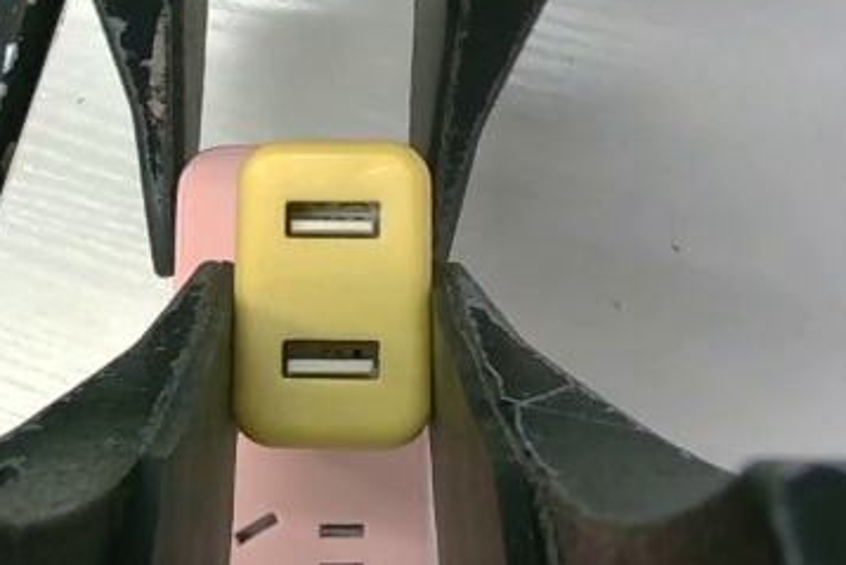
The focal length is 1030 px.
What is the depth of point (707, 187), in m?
0.256
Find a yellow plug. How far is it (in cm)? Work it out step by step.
Location: (332, 332)
Endpoints: (333, 143), (333, 447)
Apparent span = 447 - 143 = 304 px
Physical span ≈ 3.9 cm
Depth = focal length × physical span / apparent span = 1030 × 3.9 / 304 = 13.2 cm
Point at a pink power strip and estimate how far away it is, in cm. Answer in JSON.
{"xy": [332, 509], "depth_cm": 16.2}
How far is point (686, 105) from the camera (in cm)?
26.0
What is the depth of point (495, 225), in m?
0.259
